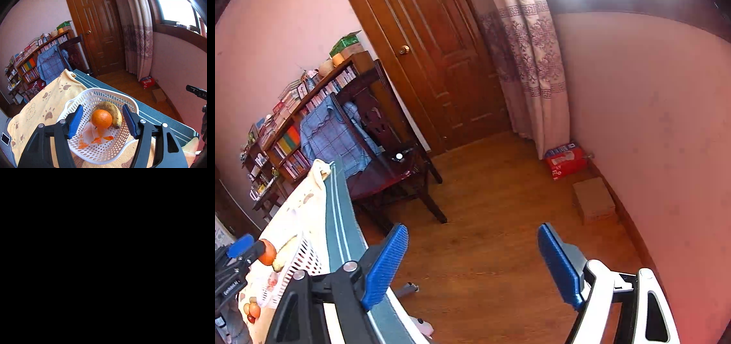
Which is at a greater distance from the camera, the printed plastic bag at (94, 137) or the dark green table at (148, 111)?
dark green table

If you measured straight from the printed plastic bag at (94, 137) to pixel (88, 25) with a ruler, what would you get? In inches, please. Digits only.
58.8

Does the camera see pixel (75, 116) from a shorter distance than pixel (57, 64)?
yes

Quick one: depth of pixel (88, 25)? In inches, please. Digits only.
42.3

